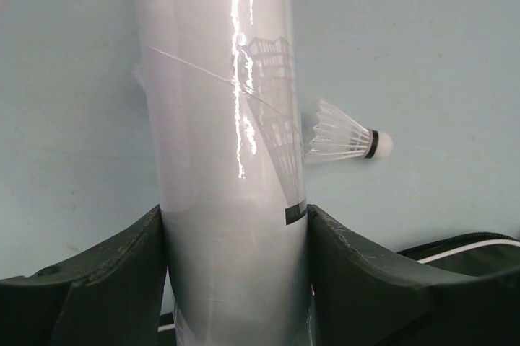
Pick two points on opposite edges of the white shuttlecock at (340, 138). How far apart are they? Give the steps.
Real span ~ 7.1 cm
Edges: (313, 131), (391, 151)
Span in the image = sqrt((391 - 313)**2 + (151 - 131)**2) = 81 px
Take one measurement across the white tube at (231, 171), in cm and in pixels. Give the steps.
Real span ~ 5.6 cm
Edges: (158, 177), (302, 166)
Span in the image = sqrt((302 - 158)**2 + (177 - 166)**2) = 144 px
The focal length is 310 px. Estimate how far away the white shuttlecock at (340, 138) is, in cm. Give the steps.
Depth = focal length * real span / span in the image = 310 * 7.1 / 81 = 27.2 cm
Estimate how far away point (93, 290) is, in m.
0.067
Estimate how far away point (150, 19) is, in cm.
10.9
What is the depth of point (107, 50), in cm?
40.9
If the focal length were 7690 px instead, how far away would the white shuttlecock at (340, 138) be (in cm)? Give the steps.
Depth = focal length * real span / span in the image = 7690 * 7.1 / 81 = 674.1 cm
